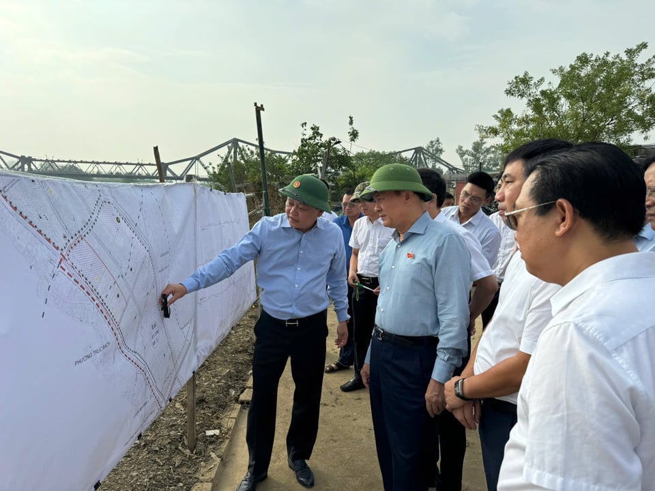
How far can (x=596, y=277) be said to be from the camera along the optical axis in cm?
78

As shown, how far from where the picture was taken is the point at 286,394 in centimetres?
395

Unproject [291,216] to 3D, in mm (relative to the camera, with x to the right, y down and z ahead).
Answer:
(-233, -189, 2541)

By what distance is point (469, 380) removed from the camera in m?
1.56

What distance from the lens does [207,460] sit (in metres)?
2.79

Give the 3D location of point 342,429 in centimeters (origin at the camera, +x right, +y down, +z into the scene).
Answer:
(13, 159, 337)

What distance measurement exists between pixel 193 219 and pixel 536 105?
17.0m

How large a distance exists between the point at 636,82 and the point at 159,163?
1807 cm

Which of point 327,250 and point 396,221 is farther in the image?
point 327,250

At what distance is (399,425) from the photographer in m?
1.98

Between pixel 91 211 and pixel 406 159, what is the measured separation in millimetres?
41744

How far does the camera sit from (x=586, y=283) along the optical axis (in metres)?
0.79

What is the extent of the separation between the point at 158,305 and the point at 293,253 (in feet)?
2.89

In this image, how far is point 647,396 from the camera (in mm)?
652

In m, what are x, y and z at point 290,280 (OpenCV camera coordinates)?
(-0.24, 0.23, 2.57)

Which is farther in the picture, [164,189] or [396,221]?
[164,189]

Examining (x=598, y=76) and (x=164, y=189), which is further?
(x=598, y=76)

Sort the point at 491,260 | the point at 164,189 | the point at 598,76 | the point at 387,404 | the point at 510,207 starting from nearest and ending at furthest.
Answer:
the point at 510,207 < the point at 387,404 < the point at 164,189 < the point at 491,260 < the point at 598,76

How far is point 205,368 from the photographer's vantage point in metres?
4.21

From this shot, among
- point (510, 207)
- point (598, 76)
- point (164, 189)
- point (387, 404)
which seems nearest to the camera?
point (510, 207)

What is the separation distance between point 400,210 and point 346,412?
2.37m

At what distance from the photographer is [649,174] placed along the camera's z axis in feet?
6.61

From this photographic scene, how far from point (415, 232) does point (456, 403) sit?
2.72 feet
